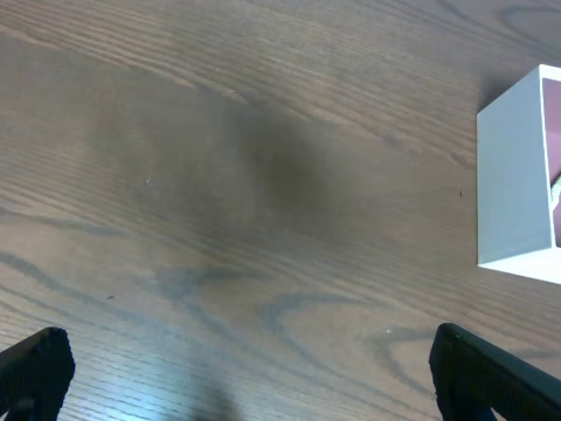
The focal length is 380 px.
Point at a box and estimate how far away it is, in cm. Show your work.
Position in the image: (541, 126)
Edge pixels: (545, 66), (545, 280)
Apparent size = 280 − 66 = 214 px
Real size ≈ 21.3 cm
Distance = focal length × real size / apparent size = 380 × 21.3 / 214 = 37.8 cm
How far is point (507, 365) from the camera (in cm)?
7.0
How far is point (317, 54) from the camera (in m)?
0.455
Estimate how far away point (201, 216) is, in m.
0.379
